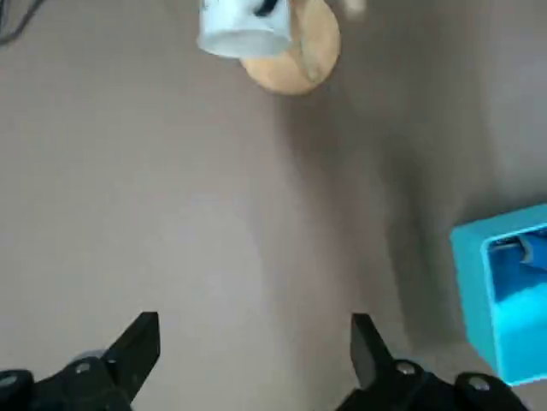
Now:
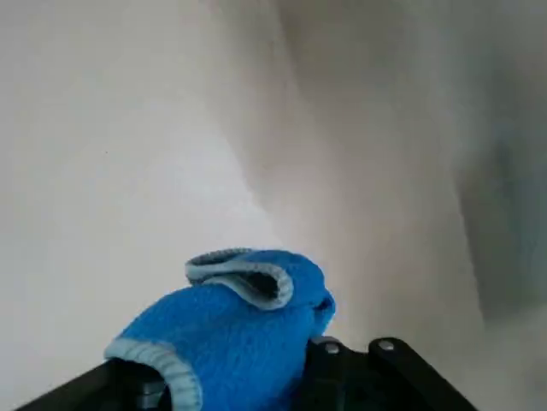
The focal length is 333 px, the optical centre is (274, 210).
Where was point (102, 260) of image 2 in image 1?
[120, 250]
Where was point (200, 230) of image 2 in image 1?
[195, 238]
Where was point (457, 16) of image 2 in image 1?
[375, 127]
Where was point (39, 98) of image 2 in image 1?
[113, 135]
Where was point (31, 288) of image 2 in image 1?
[62, 263]
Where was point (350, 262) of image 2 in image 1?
[299, 280]
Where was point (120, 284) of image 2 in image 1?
[128, 271]
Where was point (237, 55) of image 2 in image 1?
[240, 129]
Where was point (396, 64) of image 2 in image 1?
[337, 149]
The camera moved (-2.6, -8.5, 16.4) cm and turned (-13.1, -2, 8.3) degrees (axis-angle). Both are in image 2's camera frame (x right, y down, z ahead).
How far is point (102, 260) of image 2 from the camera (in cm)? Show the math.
Match in image 1: (120, 250)
Lens distortion: small
With the camera's turn undone = (120, 250) rotated by (13.1, 2, -8.3) degrees = (137, 194)
Parallax in y = 194 - 260 = -66 px
Pixels from centre = 194 - 210 = -16 px
Depth = (focal length * move down - pixels from centre * move ahead) / parallax = (333 * (-8.5) - (-16) * 16.4) / (-66) = (-2830.5 - (-262.4)) / (-66) = -2568.1 / (-66) = 38.9 cm
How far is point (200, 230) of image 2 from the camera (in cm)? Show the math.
Match in image 1: (195, 238)
Lens distortion: small
With the camera's turn undone = (195, 238) rotated by (13.1, 2, -8.3) degrees = (206, 172)
Parallax in y = 172 - 230 = -58 px
Pixels from centre = 172 - 210 = -38 px
Depth = (focal length * move down - pixels from centre * move ahead) / parallax = (333 * (-8.5) - (-38) * 16.4) / (-58) = (-2830.5 - (-623.2)) / (-58) = -2207.3 / (-58) = 38.1 cm
